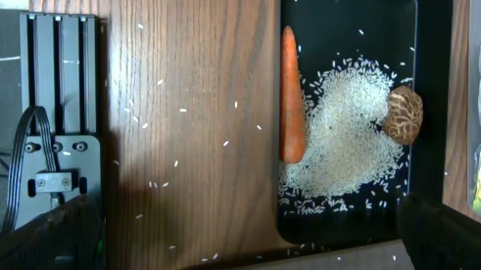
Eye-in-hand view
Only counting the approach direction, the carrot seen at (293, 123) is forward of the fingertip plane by twenty centimetres.
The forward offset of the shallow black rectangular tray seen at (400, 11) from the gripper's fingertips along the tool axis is twenty-nine centimetres.
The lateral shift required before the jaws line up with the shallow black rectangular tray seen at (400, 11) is seventeen centimetres to the right.
